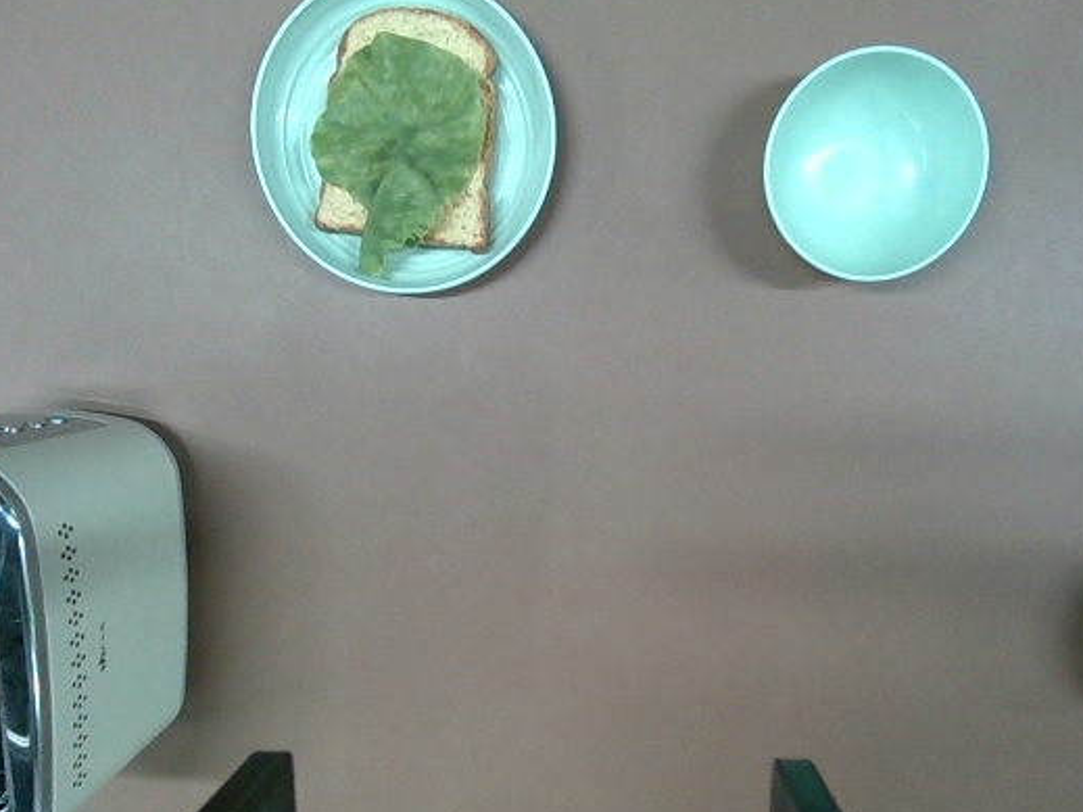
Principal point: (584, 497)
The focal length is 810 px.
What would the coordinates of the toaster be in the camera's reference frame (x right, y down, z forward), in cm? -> (-29.8, 0.9, 44.4)
